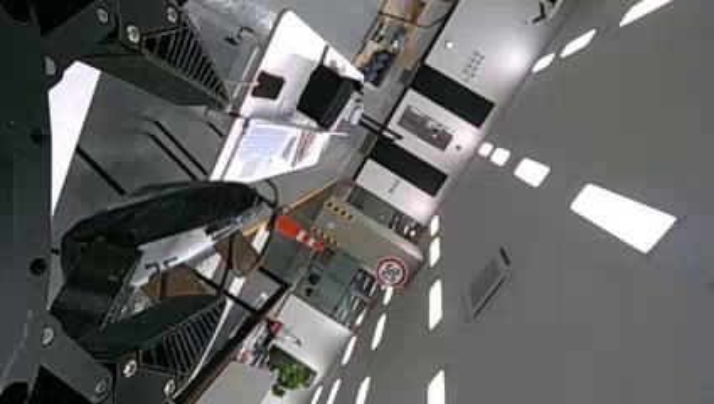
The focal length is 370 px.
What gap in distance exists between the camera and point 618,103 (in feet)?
11.945

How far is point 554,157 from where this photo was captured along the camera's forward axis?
4384 mm

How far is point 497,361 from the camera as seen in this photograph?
10.112ft

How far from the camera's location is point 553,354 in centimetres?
248.6

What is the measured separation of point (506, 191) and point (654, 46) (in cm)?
238.8

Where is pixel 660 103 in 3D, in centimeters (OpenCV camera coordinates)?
(249.6, -79.8, 297.2)

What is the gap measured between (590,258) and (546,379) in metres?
0.948

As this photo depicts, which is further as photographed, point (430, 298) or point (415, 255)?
point (415, 255)

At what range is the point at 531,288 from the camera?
3.239 m

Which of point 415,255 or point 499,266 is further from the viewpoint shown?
point 415,255

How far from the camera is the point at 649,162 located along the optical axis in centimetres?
268.0

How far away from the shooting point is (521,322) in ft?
10.151

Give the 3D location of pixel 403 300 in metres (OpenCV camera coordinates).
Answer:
(0.939, 2.070, 7.510)

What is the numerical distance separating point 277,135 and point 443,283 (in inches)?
191.04

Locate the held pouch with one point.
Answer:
(169, 211)

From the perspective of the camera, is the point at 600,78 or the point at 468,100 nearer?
the point at 600,78

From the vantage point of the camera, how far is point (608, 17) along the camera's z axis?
214.01 inches

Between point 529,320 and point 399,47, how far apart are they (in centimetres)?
415.3
